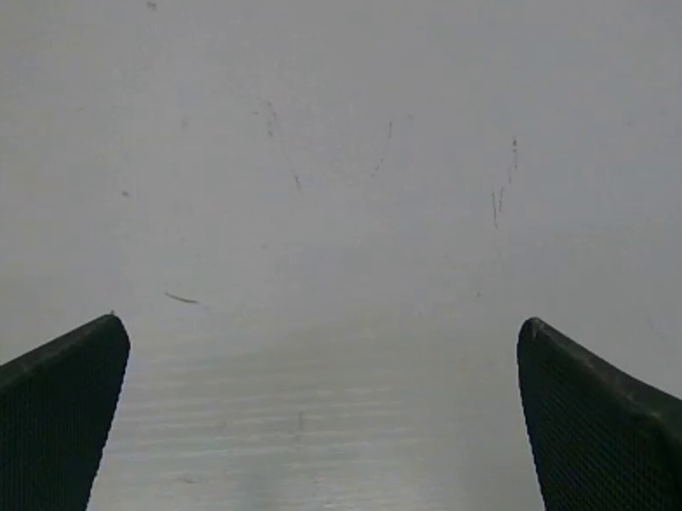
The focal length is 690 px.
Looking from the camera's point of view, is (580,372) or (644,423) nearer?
(644,423)

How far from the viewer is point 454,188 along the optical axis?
0.889 feet

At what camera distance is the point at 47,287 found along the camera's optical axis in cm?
26.2

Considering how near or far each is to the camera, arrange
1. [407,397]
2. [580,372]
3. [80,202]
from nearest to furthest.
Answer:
[580,372], [407,397], [80,202]

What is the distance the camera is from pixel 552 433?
123 millimetres

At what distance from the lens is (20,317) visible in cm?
25.6

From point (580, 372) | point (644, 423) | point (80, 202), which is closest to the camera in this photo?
point (644, 423)

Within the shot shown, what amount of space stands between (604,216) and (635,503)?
19.0 centimetres

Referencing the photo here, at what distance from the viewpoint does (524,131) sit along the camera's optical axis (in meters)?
0.282

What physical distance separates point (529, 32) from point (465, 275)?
0.426ft

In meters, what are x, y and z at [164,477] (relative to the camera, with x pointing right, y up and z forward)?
(-0.058, -0.073, 0.224)

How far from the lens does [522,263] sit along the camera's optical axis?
25.3 cm

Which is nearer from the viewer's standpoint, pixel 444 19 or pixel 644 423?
pixel 644 423

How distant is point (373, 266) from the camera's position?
0.257 meters

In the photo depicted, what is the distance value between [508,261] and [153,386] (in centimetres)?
13.6

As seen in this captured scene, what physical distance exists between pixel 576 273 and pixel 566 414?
0.473 ft

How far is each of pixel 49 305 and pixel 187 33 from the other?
145mm

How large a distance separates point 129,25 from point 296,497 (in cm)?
23.7

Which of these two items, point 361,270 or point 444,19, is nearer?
point 361,270

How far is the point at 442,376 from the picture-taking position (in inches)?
9.22

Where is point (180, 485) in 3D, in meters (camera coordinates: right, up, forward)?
(-0.052, -0.075, 0.222)

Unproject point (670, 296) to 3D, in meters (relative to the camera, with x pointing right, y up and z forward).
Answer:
(0.118, -0.015, 0.243)

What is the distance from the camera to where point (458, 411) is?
0.228 m
